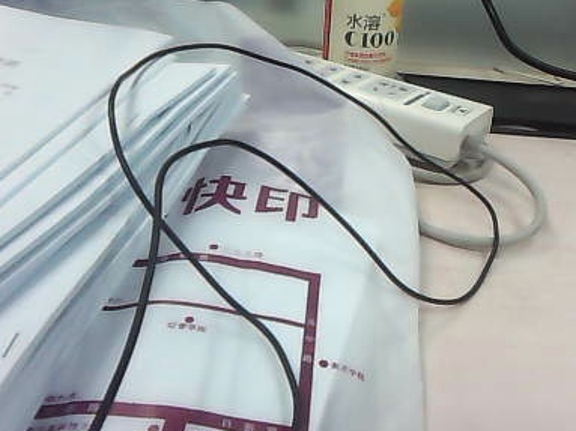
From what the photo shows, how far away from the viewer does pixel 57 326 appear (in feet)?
0.84

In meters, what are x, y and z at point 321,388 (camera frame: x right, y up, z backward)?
(0.014, -0.069, -0.279)

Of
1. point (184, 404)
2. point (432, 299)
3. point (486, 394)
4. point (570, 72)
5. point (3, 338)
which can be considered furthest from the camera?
point (570, 72)

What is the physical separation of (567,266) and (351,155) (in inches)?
5.70

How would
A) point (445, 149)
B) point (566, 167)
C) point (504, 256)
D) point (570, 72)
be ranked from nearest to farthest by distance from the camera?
point (504, 256), point (445, 149), point (566, 167), point (570, 72)

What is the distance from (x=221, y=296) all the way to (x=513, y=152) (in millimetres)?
304

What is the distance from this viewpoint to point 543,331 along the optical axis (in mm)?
349

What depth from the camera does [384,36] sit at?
0.54 metres

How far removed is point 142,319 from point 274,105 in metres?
0.20

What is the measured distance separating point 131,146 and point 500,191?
0.26 meters

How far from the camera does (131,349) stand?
28.0cm

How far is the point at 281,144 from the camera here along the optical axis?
0.42 m

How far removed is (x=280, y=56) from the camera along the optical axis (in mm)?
466

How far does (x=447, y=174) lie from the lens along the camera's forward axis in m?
0.46

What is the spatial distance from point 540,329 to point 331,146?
0.528 ft

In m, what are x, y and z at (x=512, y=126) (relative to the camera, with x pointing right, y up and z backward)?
(0.185, 0.073, -0.549)

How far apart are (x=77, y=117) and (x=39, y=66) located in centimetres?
6.5

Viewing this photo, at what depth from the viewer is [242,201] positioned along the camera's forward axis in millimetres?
369

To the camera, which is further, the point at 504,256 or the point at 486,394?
the point at 504,256

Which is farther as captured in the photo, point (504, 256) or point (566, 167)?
point (566, 167)

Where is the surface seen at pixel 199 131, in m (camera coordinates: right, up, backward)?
(-0.048, 0.046, -0.372)

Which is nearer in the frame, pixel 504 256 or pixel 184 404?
pixel 184 404

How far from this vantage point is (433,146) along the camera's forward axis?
1.498 feet
